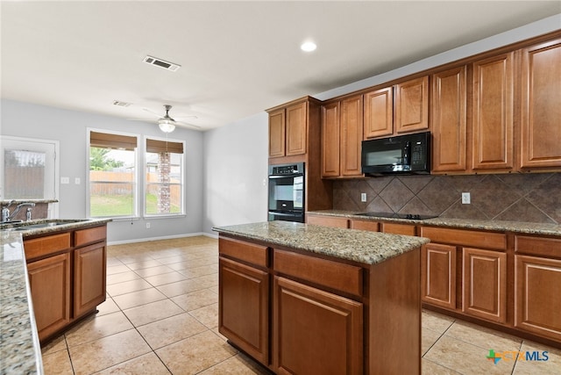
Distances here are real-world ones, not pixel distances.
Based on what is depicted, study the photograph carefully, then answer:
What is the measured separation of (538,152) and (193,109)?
4.86 metres

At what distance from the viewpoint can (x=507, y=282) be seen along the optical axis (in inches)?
90.9

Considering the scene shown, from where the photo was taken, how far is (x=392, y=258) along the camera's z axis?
4.65ft

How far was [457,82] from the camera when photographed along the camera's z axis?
2791 millimetres

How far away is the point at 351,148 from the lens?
3.70m

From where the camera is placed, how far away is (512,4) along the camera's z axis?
2.28 m

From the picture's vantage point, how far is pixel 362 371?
129 centimetres

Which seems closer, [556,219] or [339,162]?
[556,219]

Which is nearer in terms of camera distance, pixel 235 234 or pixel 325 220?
pixel 235 234

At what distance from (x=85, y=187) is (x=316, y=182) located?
452cm

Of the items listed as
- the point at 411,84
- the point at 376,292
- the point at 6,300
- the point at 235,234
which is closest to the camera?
the point at 6,300

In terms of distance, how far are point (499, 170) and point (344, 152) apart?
168cm

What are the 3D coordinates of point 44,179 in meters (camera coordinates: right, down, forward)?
(-4.16, -0.14, 4.99)

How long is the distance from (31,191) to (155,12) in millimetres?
4331

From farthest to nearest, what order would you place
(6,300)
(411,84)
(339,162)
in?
(339,162)
(411,84)
(6,300)

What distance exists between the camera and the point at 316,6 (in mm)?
2301

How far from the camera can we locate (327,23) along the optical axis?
2.53 metres

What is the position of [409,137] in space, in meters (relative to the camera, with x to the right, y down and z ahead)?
(1.41, -0.55, 3.10)

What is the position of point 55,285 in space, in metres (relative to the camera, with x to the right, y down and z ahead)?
(-1.76, 0.77, 2.22)

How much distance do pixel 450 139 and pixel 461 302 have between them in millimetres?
1543

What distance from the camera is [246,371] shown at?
6.24 feet

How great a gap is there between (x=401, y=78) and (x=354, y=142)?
91 cm

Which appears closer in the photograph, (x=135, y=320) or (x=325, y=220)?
(x=135, y=320)
